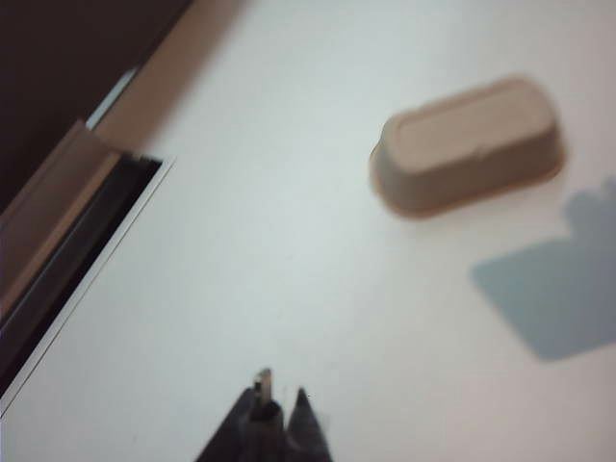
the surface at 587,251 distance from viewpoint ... 386 mm.
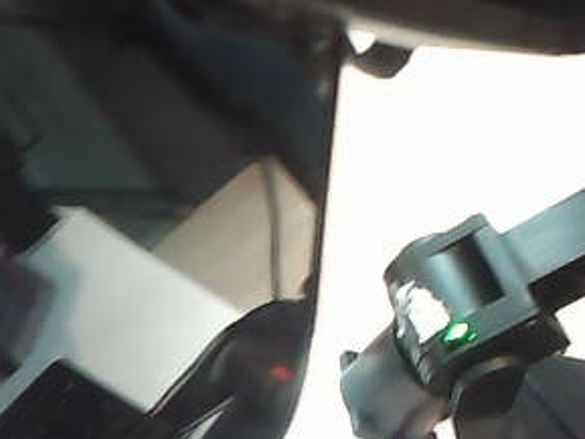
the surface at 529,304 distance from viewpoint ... 464 mm.
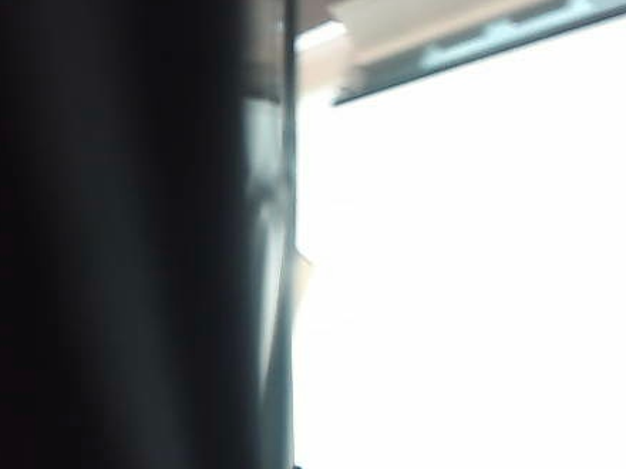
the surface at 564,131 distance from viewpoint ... 435 mm.
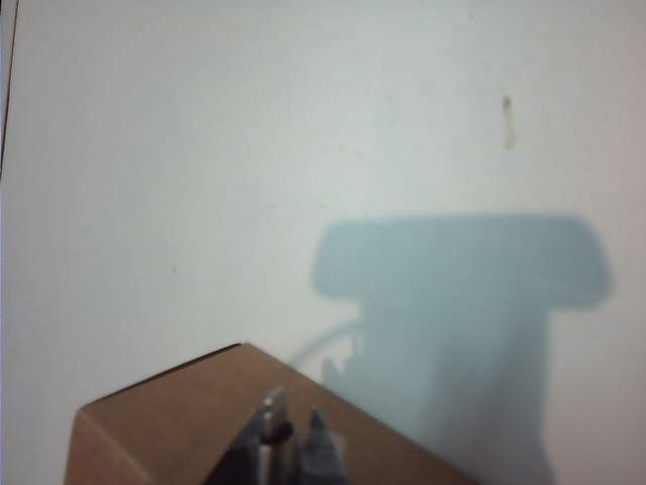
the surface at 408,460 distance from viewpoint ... 132 mm.
